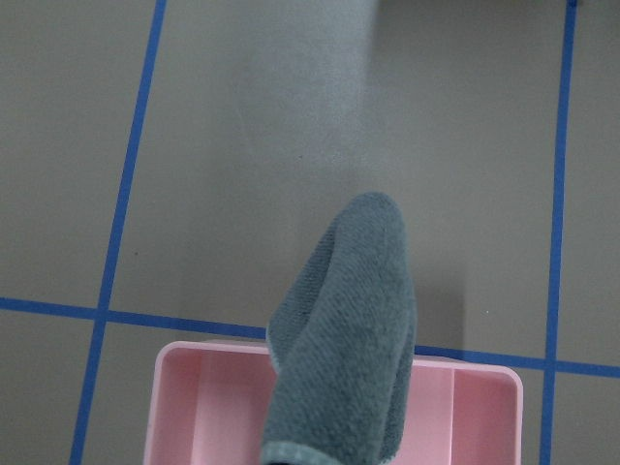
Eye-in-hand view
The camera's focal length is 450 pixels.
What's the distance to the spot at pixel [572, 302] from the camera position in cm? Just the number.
41.2

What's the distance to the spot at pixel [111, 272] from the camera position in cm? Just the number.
40.2

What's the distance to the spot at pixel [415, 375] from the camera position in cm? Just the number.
39.7

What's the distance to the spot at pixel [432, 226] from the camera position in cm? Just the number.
41.7

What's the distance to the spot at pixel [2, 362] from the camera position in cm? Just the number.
39.0

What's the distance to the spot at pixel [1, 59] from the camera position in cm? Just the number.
42.3

